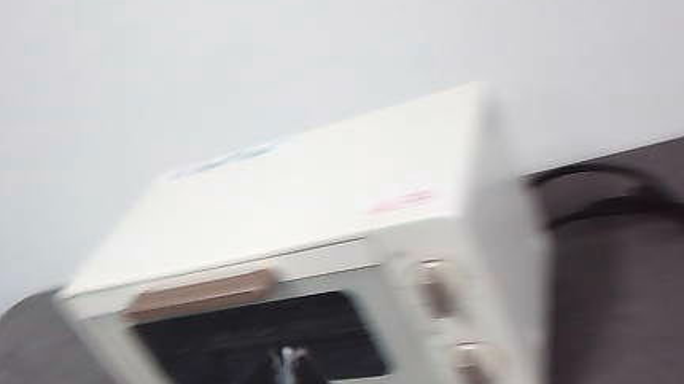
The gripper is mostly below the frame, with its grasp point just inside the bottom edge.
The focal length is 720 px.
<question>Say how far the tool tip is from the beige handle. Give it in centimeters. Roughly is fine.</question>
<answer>40</answer>
